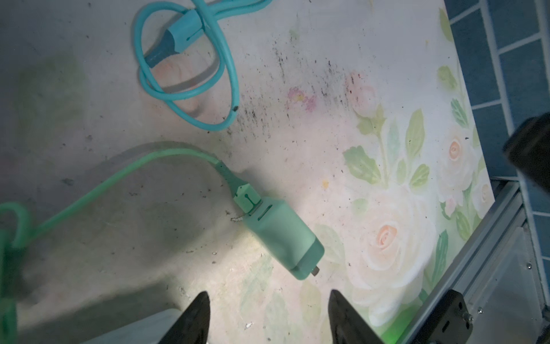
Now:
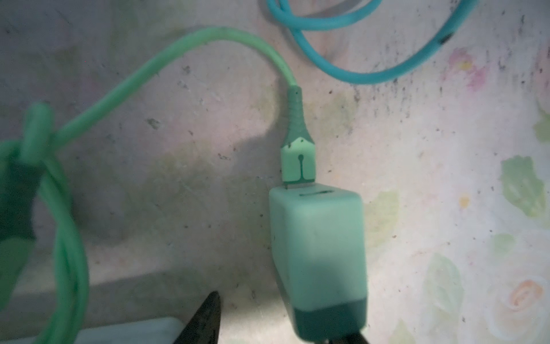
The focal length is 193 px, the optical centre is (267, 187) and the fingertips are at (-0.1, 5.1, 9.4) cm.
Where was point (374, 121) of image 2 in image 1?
[246, 145]
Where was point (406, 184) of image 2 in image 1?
[281, 182]
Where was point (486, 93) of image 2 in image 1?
[319, 111]
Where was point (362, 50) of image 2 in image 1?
[225, 100]
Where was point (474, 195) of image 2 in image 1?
[331, 178]
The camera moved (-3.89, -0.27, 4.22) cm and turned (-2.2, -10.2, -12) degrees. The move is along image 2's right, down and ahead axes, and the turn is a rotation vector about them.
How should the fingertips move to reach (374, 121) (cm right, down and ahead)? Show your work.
Match in image 1: (246, 145)
Lens distortion: small
Corrected for the turn = (246, 145) rotated by (2.2, 10.2, 12) degrees = (290, 137)
Disparity in x = 290 - 374 = -84 px
Pixels from centre = 290 - 267 = 23 px
Depth = (focal length * move right - pixels from centre * move ahead) / disparity = (193 * (-3.89) - 23 * 4.22) / (-84) = (-750.77 - 97.06) / (-84) = -847.83 / (-84) = 10.1 cm
Right of the camera: about 5.6 cm
Down from the camera: about -3.2 cm
From the fingertips = (right, down, depth) - fingertips = (5.6, -3.2, 10.1) - (-0.1, 5.1, 9.4) = (5.7, -8.3, 0.7) cm
Between the fingers? no
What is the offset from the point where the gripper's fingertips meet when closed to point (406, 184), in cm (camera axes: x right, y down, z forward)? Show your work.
Match in image 1: (281, 182)
Lens distortion: small
Corrected for the turn = (281, 182) rotated by (2.2, 10.2, 12) degrees = (318, 181)
Disparity in x = 318 - 406 = -88 px
Pixels from centre = 318 - 267 = 51 px
Depth = (focal length * move right - pixels from centre * move ahead) / disparity = (193 * (-3.89) - 51 * 4.22) / (-88) = (-750.77 - 215.22) / (-88) = -965.99 / (-88) = 11.0 cm
Right of the camera = (x - centre x) * depth / focal length = (406 - 267) * 11.0 / 193 = 7.9 cm
Down from the camera = (y - centre y) * depth / focal length = (184 - 187) * 11.0 / 193 = -0.2 cm
From the fingertips = (right, down, depth) - fingertips = (7.9, -0.2, 11.0) - (-0.1, 5.1, 9.4) = (8.0, -5.3, 1.6) cm
Between the fingers? no
